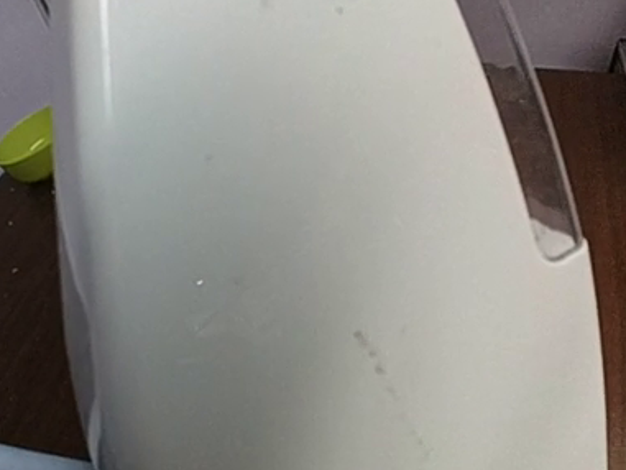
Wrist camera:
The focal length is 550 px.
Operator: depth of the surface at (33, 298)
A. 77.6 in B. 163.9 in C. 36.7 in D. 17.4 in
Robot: D
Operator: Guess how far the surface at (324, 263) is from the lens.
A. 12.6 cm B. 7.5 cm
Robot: B
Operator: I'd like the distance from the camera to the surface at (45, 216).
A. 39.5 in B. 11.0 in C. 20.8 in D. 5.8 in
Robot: C
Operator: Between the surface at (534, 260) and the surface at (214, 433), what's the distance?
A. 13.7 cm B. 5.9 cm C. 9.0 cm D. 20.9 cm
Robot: B
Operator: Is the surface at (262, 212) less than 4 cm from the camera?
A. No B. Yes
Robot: A
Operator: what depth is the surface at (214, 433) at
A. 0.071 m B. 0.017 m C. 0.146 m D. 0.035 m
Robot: A
